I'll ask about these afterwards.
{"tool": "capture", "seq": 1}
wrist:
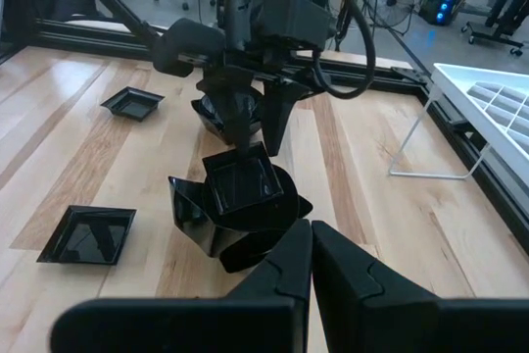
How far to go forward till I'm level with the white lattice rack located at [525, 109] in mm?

224

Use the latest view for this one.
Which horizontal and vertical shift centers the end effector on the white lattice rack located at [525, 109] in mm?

234 to the right, 9 up

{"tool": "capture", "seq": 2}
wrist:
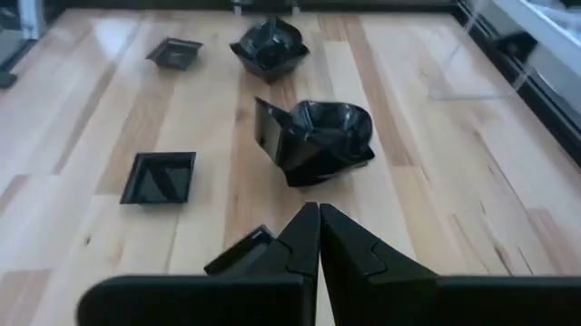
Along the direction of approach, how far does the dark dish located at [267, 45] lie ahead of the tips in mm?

348

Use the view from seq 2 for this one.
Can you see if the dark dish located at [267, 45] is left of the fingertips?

Yes

